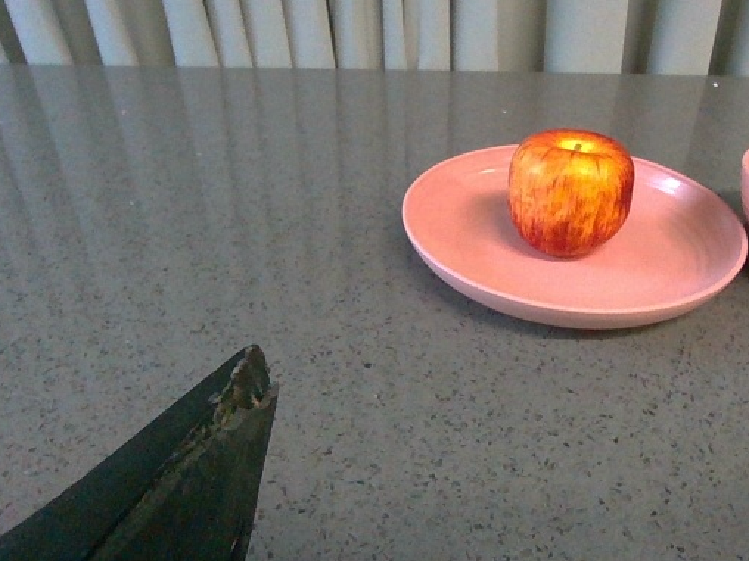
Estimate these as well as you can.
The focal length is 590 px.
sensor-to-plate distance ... 36.9cm
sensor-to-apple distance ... 30.2cm
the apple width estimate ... 6.6cm
